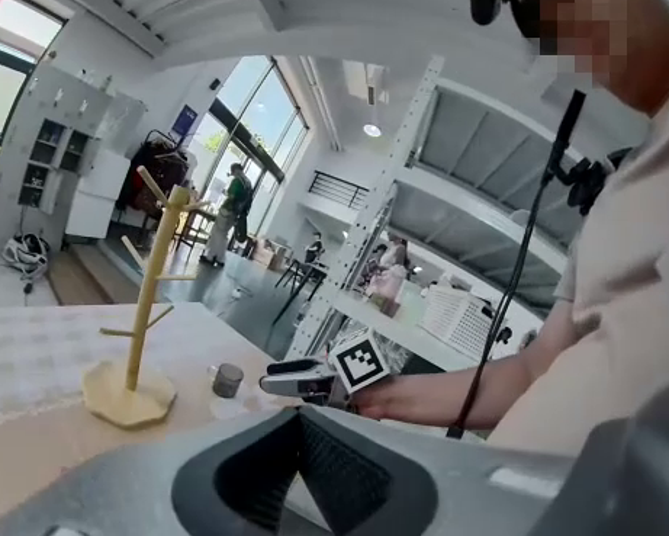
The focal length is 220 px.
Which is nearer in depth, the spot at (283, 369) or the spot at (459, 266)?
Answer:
the spot at (283, 369)
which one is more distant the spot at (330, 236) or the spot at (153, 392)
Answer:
the spot at (330, 236)
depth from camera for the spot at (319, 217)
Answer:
approximately 6.59 meters
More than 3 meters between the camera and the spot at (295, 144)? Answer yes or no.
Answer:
yes
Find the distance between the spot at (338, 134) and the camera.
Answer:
approximately 6.49 meters
